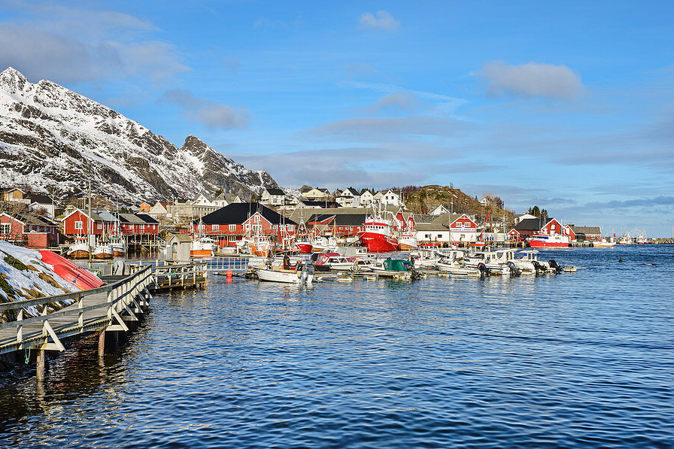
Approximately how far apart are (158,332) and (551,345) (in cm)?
2378

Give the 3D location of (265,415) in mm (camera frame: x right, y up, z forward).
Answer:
(-2469, -6569, 20519)

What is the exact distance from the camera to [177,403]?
2170 cm

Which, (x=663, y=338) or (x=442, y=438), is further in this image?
(x=663, y=338)

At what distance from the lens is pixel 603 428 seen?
64.1ft

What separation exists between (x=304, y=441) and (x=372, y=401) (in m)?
4.99

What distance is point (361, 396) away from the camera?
75.8ft

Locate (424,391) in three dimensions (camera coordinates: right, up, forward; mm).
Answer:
(3482, -6652, 23957)

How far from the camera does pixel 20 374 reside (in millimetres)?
24198

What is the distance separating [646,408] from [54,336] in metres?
21.8

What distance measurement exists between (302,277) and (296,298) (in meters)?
12.3

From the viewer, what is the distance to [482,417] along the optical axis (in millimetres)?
20496

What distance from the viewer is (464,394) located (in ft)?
77.1

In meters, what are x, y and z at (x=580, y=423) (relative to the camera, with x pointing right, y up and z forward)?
(8.02, -6.58, 19.95)

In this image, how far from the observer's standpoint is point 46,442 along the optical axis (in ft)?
55.8

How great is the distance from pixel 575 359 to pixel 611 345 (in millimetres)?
5503

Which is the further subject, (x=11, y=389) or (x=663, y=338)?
(x=663, y=338)

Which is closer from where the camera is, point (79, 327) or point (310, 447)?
point (310, 447)

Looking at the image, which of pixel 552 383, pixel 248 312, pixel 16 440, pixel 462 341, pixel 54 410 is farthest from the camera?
pixel 248 312

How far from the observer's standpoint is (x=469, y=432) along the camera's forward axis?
18865 mm

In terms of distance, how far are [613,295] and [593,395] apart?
4511 centimetres

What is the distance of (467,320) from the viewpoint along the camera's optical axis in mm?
44183

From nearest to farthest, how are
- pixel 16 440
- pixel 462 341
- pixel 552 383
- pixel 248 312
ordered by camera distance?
pixel 16 440, pixel 552 383, pixel 462 341, pixel 248 312
